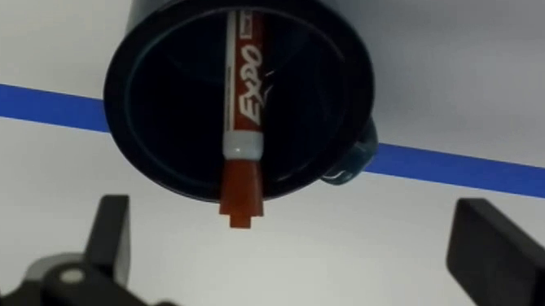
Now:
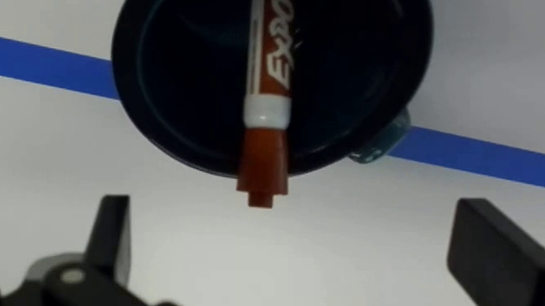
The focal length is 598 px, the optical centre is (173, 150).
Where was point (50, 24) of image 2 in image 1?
[63, 73]
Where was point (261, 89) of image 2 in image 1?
[236, 126]
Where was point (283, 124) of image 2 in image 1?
[256, 156]
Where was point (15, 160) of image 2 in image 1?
[42, 192]
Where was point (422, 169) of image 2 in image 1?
[412, 183]
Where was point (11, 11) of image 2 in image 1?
[30, 64]
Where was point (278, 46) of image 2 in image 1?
[248, 89]
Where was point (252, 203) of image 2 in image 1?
[233, 224]
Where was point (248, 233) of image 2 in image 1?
[257, 249]
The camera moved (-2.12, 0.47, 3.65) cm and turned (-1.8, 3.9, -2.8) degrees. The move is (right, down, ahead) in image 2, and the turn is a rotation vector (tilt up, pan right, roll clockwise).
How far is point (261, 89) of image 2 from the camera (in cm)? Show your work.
Match in image 1: (236, 126)
Lens distortion: small
Corrected for the turn = (236, 126) rotated by (1.8, -3.9, 2.8) degrees = (197, 109)
Shift in x = 197 - 261 = -64 px
Pixels from centre = 197 - 173 = 24 px
Depth = (focal length * move right - pixels from centre * move ahead) / shift = (598 * (-2.12) - 24 * 3.65) / (-64) = (-1267.76 - 87.6) / (-64) = -1355.36 / (-64) = 21.2 cm
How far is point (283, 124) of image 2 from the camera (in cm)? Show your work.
Match in image 1: (256, 156)
Lens distortion: small
Corrected for the turn = (256, 156) rotated by (1.8, -3.9, 2.8) degrees = (215, 140)
Shift in x = 215 - 283 = -68 px
Pixels from centre = 215 - 173 = 42 px
Depth = (focal length * move right - pixels from centre * move ahead) / shift = (598 * (-2.12) - 42 * 3.65) / (-68) = (-1267.76 - 153.3) / (-68) = -1421.06 / (-68) = 20.9 cm
